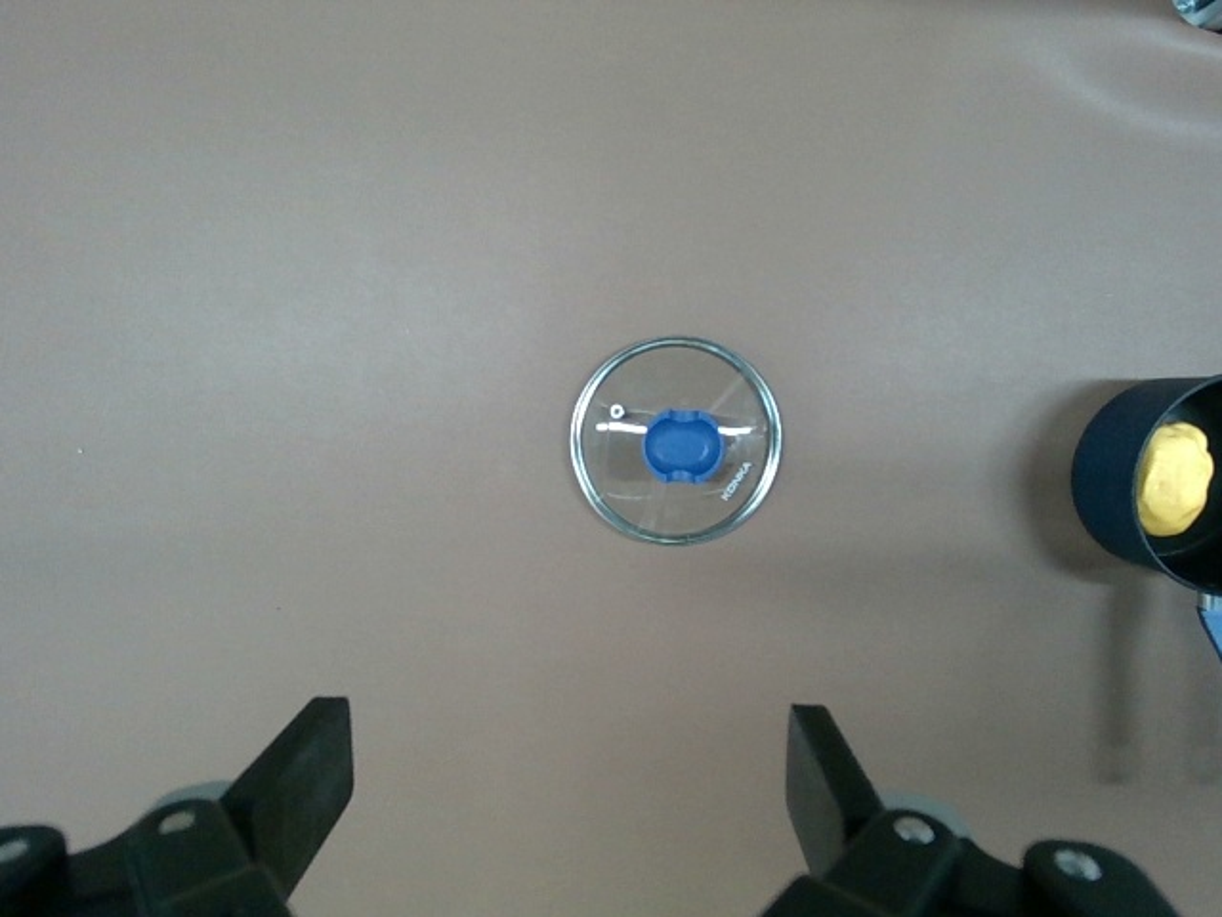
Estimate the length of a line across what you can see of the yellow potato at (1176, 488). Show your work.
Real span ≈ 8.9 cm
Opposite edges: (1176, 423), (1176, 533)
Span in pixels = 533 - 423 = 110 px
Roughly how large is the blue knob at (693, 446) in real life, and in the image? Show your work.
Real span ≈ 6.0 cm
Opposite edges: (644, 446), (724, 446)
Span in pixels = 724 - 644 = 80 px
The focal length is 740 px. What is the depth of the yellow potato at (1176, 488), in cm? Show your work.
Depth = focal length · real span / span in pixels = 740 · 8.9 / 110 = 59.9 cm
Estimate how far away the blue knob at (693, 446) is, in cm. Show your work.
Depth = focal length · real span / span in pixels = 740 · 6.0 / 80 = 55.5 cm
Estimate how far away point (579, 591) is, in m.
0.63
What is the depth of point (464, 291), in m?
0.60
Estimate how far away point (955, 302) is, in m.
0.61
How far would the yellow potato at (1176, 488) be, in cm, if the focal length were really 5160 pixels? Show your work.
Depth = focal length · real span / span in pixels = 5160 · 8.9 / 110 = 417.5 cm
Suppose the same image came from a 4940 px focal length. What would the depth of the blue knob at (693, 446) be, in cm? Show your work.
Depth = focal length · real span / span in pixels = 4940 · 6.0 / 80 = 370.5 cm
